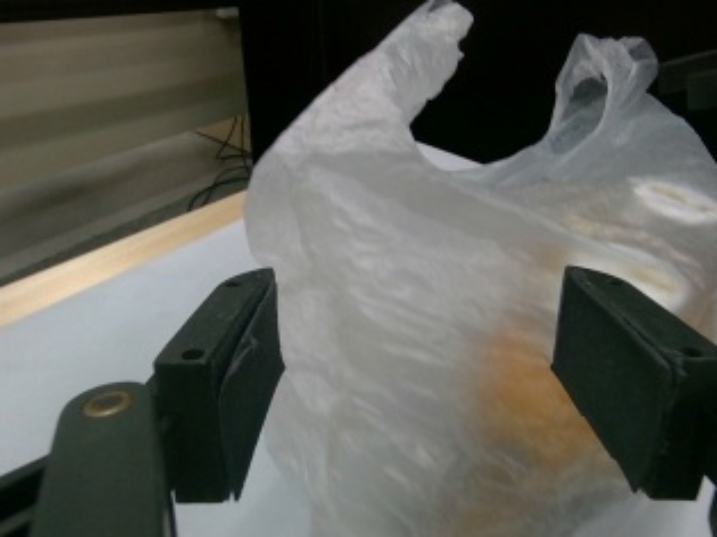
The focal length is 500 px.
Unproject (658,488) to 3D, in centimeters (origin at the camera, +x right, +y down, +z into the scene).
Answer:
(4.5, 3.3, 7.1)

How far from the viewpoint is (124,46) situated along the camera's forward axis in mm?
1464

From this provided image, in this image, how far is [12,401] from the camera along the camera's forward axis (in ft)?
0.91

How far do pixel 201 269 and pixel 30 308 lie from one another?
120mm

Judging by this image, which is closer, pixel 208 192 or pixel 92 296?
pixel 92 296

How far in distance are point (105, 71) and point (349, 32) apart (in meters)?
0.75

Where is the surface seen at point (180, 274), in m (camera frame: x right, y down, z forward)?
(-0.136, 0.004, 0.382)

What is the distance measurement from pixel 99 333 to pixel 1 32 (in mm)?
1278

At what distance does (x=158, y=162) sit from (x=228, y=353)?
225.4 cm

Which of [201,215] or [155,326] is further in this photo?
[201,215]

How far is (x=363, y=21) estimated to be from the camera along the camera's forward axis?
3.859ft

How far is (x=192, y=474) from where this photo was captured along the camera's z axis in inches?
2.92

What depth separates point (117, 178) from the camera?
1.97m

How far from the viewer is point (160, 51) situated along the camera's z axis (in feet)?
5.13

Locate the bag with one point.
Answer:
[481,294]

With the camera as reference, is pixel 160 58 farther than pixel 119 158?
No

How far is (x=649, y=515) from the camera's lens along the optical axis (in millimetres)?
247

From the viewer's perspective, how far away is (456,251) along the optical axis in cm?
16.5
